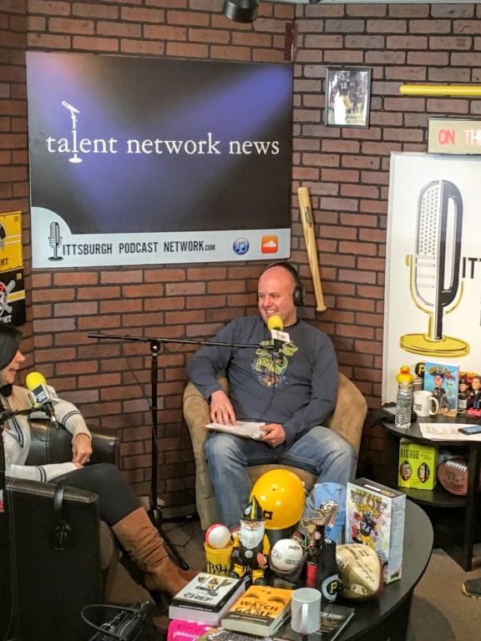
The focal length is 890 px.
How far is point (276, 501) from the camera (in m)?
3.15
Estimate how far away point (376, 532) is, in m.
3.03
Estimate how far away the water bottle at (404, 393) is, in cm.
442.6
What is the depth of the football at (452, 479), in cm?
437.9
